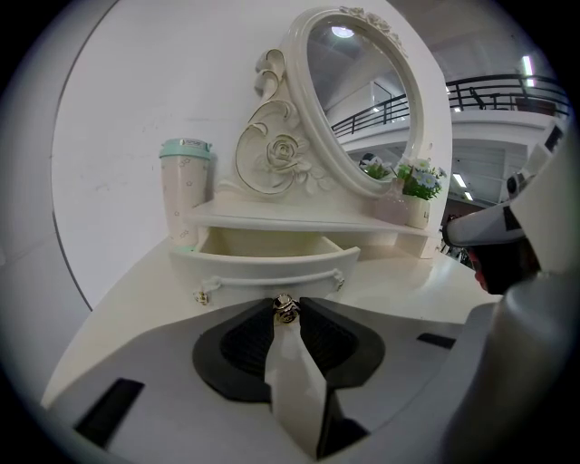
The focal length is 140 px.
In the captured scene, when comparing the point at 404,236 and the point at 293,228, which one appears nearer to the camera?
the point at 293,228

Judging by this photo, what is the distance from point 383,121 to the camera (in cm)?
275.9

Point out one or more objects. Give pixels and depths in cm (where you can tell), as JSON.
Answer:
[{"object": "thin curved rail", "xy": [273, 282], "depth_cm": 10.3}, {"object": "low shelf", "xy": [299, 217]}, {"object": "drawer", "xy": [273, 255]}, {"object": "pale green lidded cup", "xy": [183, 193], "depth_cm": 17.7}, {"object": "small metal knob", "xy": [285, 309], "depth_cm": 9.8}]

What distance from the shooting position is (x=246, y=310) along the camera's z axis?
0.08 m

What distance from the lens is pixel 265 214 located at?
0.555 ft

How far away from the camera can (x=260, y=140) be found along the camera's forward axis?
0.21 metres

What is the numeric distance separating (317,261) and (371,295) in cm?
13.7

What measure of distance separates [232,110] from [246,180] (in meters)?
0.15

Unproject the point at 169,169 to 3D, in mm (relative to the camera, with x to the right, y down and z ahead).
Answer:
(-179, -94, 156)

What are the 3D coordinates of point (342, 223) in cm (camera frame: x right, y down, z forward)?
(7.2, -1.2, 17.6)

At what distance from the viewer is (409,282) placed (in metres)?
0.21

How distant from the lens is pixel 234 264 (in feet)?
0.32

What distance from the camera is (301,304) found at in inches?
3.80

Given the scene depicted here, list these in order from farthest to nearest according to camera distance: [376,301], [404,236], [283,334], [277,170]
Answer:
[404,236] → [277,170] → [376,301] → [283,334]

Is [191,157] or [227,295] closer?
[227,295]

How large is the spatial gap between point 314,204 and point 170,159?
0.27 m

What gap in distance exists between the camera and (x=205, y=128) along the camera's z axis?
206 mm

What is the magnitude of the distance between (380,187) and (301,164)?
8.58 inches
